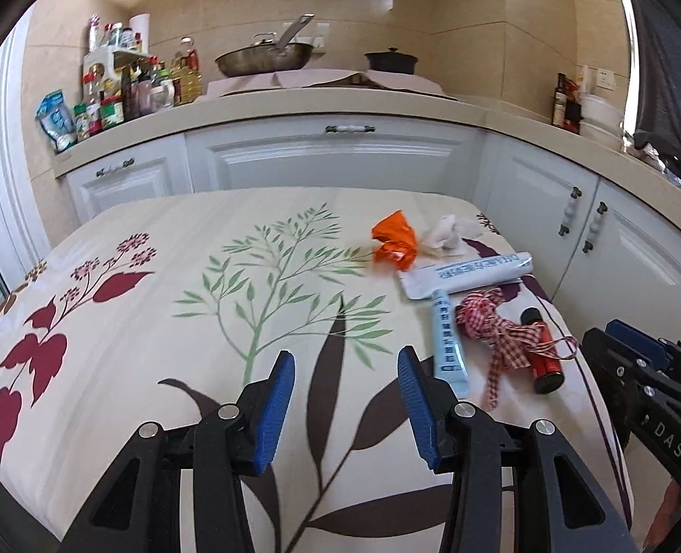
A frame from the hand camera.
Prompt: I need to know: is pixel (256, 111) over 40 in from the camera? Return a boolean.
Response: false

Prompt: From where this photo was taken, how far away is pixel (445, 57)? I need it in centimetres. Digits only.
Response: 86.9

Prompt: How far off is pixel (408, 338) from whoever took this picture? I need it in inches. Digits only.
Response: 7.7

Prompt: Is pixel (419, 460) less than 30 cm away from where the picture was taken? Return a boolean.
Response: true

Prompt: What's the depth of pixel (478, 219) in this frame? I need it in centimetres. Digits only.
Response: 37.6

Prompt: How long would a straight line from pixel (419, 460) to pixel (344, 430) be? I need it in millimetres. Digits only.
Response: 45

